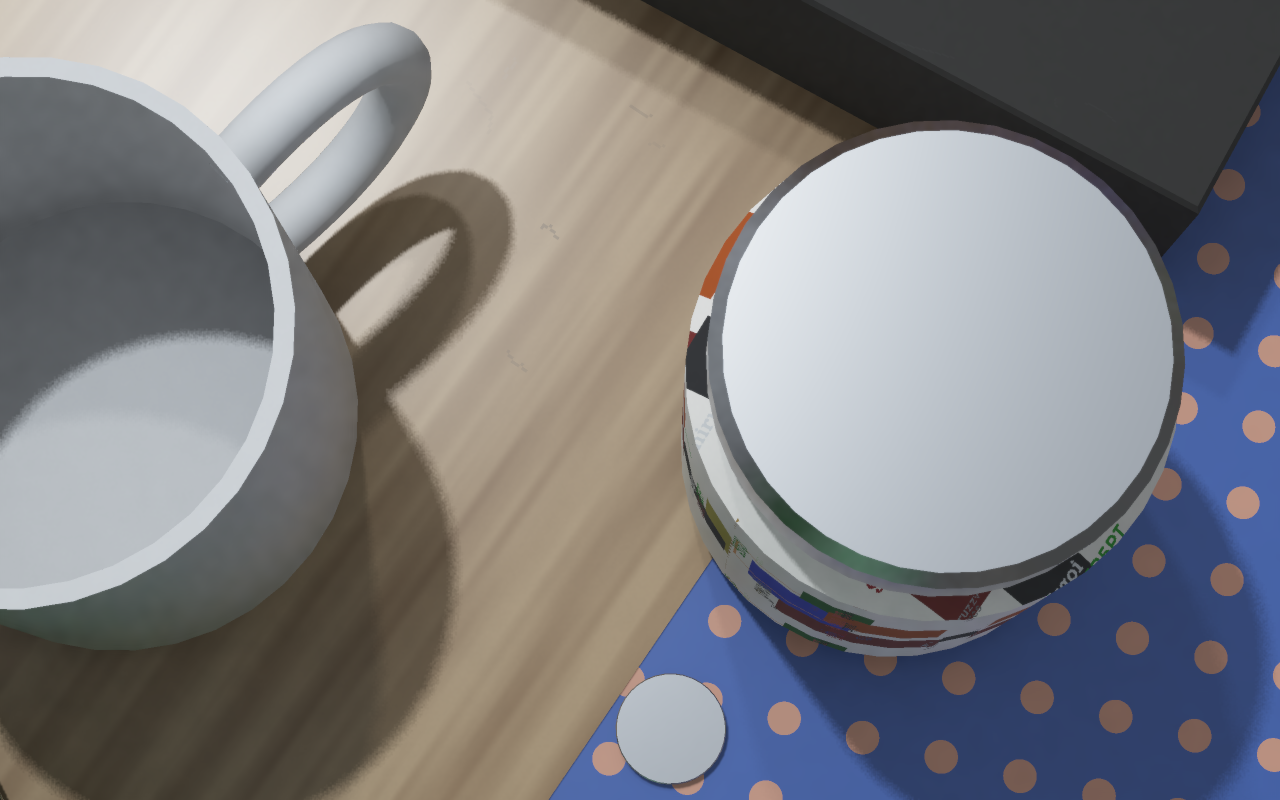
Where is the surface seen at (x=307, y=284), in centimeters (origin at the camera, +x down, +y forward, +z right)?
(-1.8, 40.7, -5.2)

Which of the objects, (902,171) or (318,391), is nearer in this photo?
(902,171)

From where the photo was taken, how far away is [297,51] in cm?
47.0

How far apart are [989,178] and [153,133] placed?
13.1cm

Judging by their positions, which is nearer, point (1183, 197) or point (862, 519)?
point (862, 519)

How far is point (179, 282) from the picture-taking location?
0.459 m

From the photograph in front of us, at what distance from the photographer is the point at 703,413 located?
0.376m

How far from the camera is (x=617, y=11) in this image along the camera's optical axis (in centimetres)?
47.1

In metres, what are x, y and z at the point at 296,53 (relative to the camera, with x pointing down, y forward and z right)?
(-0.063, 0.470, -0.062)

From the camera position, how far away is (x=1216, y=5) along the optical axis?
0.422 m

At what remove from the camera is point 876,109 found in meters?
0.456

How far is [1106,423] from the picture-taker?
35.7 centimetres

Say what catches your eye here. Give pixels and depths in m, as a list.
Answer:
- coin (670,729): 0.448 m

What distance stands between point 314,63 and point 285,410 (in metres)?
0.055

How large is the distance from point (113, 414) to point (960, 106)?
0.156 meters

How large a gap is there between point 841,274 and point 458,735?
0.130 metres

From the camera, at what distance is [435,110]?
46.8 centimetres
